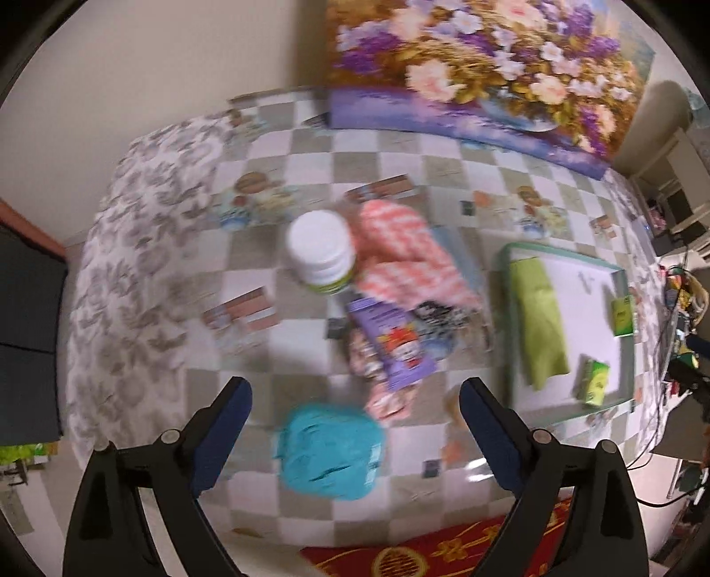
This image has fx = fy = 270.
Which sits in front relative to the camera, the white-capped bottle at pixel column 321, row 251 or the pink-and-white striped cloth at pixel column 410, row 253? The white-capped bottle.
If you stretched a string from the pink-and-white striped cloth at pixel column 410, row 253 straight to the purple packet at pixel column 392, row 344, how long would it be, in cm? Approximately 9.3 centimeters.
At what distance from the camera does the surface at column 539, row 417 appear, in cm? Approximately 28.1 centimeters.
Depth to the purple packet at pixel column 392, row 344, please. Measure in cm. Approximately 27.2 centimeters.
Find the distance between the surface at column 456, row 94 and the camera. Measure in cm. Approximately 30.1 centimeters.
